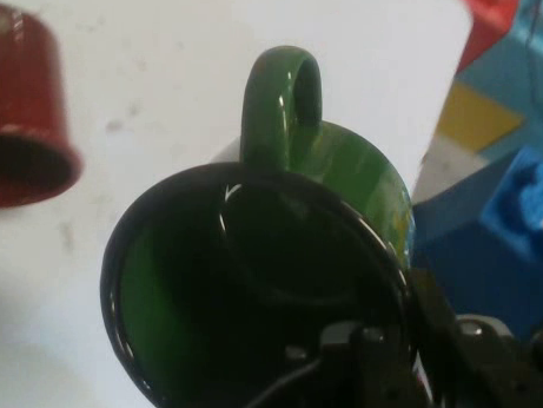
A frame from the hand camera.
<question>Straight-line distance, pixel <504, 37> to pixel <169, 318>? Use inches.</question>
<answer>~40.1 inches.</answer>
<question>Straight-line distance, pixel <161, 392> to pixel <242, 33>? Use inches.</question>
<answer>~17.3 inches.</answer>
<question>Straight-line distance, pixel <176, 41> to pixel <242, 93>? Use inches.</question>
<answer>~2.6 inches.</answer>
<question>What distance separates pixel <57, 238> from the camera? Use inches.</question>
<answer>~19.2 inches.</answer>
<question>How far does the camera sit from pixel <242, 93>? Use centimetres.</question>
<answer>~57.9 centimetres.</answer>
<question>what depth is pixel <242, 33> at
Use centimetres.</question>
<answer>~59.7 centimetres.</answer>
